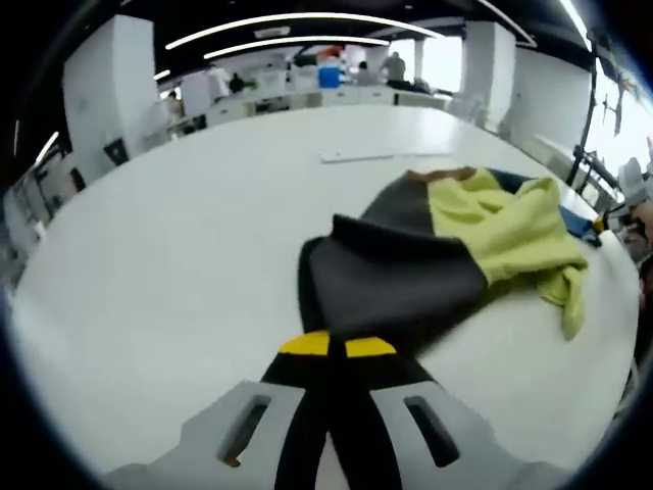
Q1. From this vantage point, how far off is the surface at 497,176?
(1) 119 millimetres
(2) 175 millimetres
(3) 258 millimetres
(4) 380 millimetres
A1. 3

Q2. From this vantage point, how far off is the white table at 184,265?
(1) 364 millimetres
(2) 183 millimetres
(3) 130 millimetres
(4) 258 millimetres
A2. 2

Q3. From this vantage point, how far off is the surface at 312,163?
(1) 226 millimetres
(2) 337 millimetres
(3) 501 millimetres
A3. 2

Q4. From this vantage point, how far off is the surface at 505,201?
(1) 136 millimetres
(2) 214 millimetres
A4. 2

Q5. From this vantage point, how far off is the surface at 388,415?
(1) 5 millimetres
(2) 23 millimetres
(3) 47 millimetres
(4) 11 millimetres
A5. 3

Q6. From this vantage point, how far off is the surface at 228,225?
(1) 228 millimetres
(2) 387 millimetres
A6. 1

